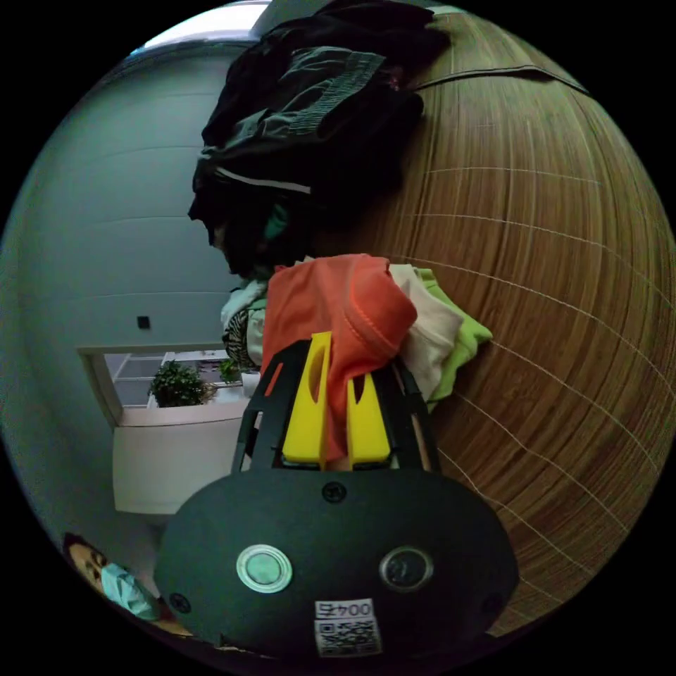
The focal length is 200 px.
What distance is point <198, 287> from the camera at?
~1.541 metres
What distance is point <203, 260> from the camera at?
~1.462 metres
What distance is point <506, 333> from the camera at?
~0.180 metres
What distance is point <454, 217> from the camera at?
~0.216 metres
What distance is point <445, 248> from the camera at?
~0.238 metres
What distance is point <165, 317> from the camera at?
~1.460 metres
